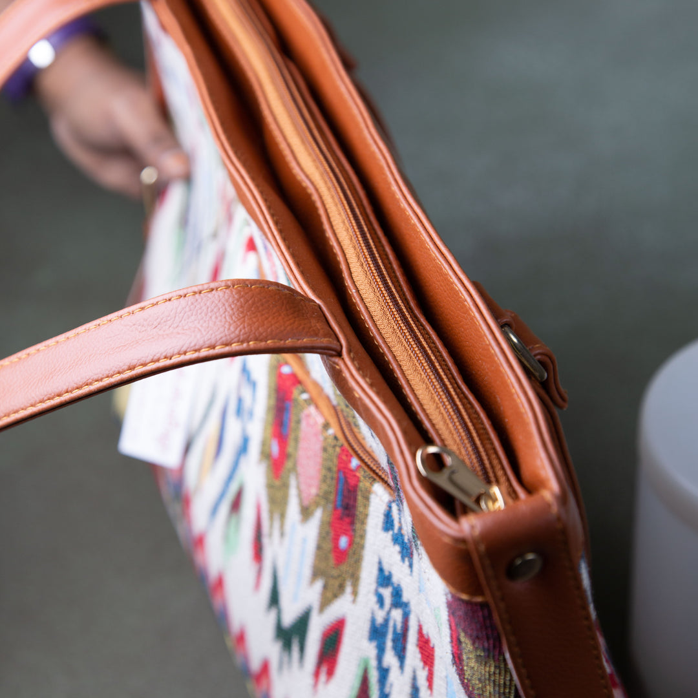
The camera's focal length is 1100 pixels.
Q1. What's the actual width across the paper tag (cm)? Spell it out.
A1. four centimetres

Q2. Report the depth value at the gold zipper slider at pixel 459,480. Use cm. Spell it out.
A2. forty centimetres

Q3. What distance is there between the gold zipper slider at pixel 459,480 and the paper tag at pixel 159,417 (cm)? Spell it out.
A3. thirty-four centimetres

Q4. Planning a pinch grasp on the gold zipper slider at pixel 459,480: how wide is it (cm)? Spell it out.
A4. one centimetre

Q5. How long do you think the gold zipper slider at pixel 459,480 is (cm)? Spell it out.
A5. four centimetres

